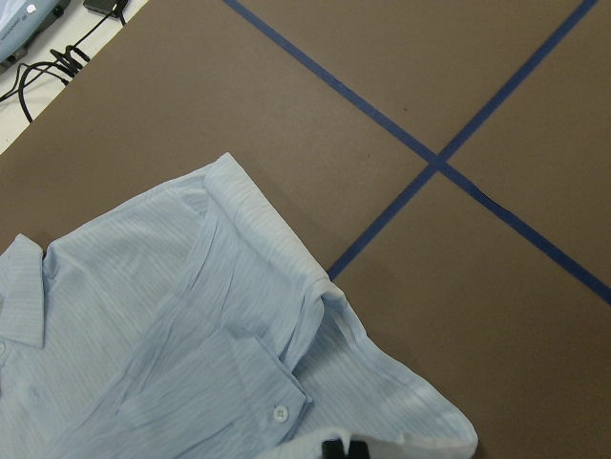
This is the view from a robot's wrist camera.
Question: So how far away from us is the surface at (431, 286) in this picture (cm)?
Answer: about 36.3 cm

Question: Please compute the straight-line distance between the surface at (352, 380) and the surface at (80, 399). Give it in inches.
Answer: about 10.2 in

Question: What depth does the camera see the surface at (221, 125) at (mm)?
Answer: about 461 mm

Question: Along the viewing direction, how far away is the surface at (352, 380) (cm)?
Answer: about 35.6 cm

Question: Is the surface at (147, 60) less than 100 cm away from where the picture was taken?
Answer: yep

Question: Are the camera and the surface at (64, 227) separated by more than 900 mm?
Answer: nope

